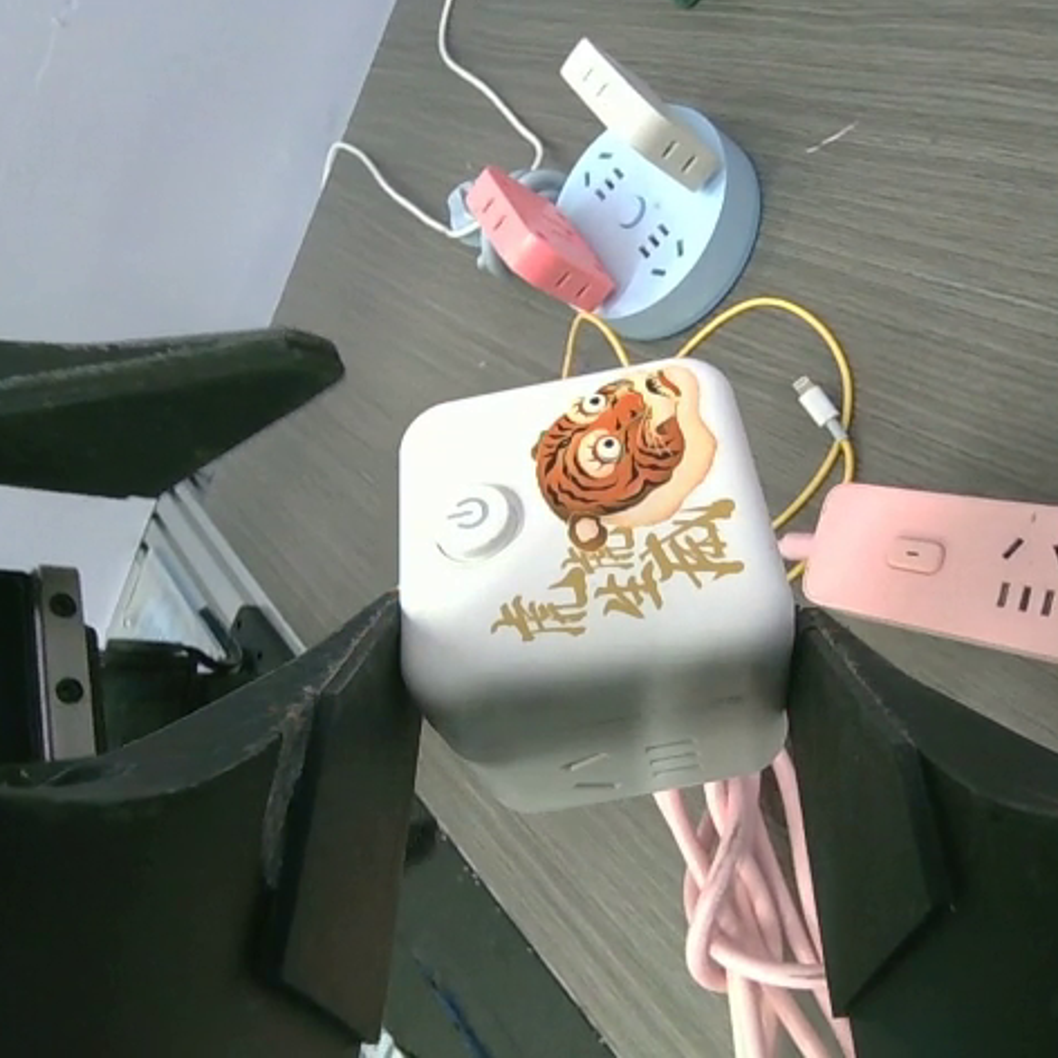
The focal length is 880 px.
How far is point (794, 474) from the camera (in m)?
0.347
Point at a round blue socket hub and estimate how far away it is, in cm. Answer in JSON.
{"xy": [673, 245], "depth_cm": 37.1}
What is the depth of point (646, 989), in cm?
35.2
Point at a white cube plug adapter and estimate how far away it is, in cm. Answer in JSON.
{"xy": [597, 604], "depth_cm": 12.1}
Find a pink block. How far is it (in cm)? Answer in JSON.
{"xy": [532, 238], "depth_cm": 34.4}
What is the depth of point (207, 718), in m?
0.092
